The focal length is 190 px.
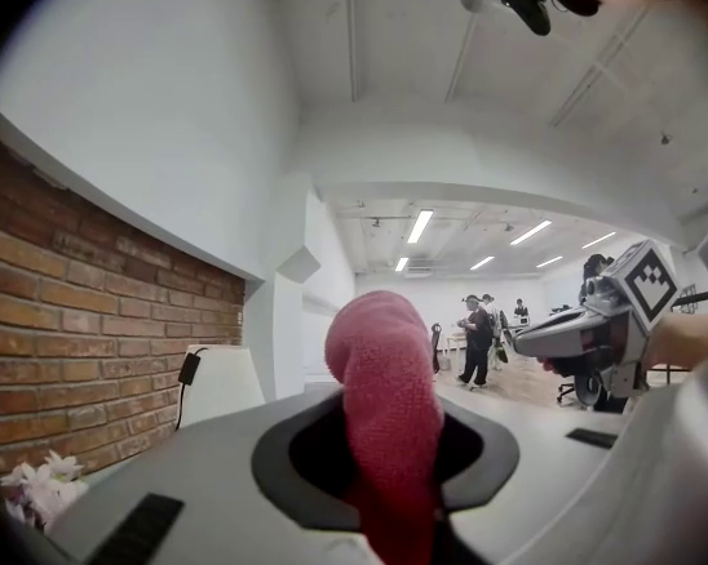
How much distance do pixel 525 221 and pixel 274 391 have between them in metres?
4.541

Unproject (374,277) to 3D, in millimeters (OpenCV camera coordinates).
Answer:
(534, -124, 5152)

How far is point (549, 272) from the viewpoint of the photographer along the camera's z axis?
13.011ft

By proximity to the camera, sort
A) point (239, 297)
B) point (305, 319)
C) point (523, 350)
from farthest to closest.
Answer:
point (305, 319), point (239, 297), point (523, 350)

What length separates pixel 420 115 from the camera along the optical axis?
1320mm

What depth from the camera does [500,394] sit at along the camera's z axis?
6.922 feet

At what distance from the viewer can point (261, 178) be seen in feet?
3.109

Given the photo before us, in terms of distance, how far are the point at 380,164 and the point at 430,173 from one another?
0.362 meters

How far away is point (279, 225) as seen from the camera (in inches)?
42.78

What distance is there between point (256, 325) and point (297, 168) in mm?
1115

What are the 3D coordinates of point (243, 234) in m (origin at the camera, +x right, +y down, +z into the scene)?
(-0.504, -0.221, 0.821)

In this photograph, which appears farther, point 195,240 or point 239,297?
point 239,297

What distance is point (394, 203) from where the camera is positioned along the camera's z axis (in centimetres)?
295.5

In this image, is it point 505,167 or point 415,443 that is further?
point 505,167

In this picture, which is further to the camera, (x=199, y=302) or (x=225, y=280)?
(x=225, y=280)

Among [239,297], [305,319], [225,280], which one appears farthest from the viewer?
[305,319]

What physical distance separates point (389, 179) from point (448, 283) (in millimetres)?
4446

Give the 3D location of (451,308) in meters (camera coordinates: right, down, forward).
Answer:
(2.615, 0.709, 4.811)

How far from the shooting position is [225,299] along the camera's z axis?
0.862 m

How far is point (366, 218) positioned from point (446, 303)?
3.190m

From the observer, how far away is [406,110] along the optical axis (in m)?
1.340

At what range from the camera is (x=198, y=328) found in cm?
67.5

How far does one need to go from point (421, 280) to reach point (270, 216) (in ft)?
14.939
